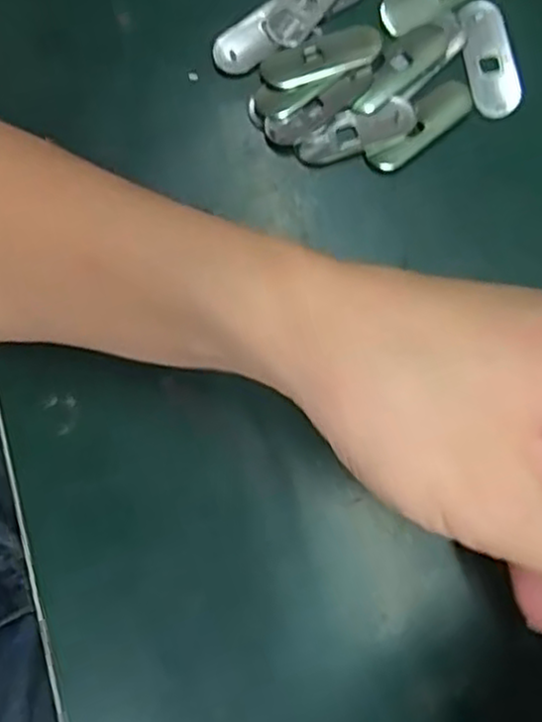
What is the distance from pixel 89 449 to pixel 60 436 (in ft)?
0.040

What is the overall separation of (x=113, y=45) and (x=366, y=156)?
0.121 m

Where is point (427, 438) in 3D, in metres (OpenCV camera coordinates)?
(0.036, 0.018, 0.173)

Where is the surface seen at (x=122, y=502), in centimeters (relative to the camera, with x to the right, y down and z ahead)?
(-5.7, 5.4, 28.1)

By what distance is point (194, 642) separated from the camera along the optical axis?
273mm

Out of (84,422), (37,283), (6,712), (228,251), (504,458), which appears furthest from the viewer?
(6,712)

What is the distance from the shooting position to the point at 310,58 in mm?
289

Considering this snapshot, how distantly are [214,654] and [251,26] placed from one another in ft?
0.805

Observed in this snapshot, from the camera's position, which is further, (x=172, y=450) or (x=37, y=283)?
(x=172, y=450)

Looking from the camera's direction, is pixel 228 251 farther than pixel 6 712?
No

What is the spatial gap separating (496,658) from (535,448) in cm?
14.4

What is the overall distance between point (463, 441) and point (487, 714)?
15.6 cm

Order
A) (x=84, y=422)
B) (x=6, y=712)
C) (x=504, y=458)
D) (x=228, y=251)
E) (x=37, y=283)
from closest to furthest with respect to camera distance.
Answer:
(x=504, y=458) → (x=228, y=251) → (x=37, y=283) → (x=84, y=422) → (x=6, y=712)

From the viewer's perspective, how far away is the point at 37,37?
30.2 centimetres

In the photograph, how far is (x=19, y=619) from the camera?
0.418 m

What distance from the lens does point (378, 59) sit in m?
0.291

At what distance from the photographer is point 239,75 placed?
0.292 metres

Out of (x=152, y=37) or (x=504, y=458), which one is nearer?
(x=504, y=458)

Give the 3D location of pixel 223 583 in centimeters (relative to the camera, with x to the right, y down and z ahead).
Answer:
(-1.8, 8.2, 27.7)

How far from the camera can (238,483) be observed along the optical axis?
11.05 inches

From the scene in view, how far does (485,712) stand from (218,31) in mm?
281

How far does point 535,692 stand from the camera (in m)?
0.280

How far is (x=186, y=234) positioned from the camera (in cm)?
19.7
